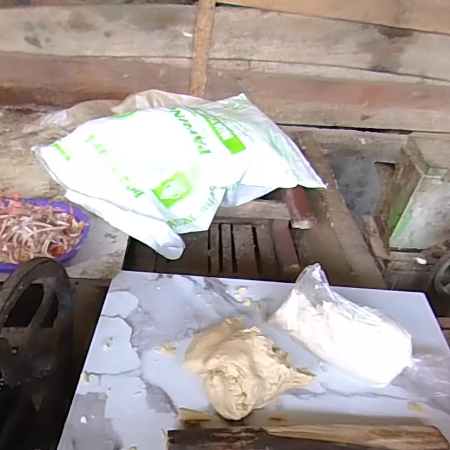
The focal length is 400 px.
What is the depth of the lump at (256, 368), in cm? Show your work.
Edge pixels: (215, 323), (271, 402)
Real span ≈ 11.8 cm
Span in pixels = √((271 - 215)² + (402 - 323)²) = 97 px
Depth = focal length · real span / span in pixels = 400 · 11.8 / 97 = 48.7 cm
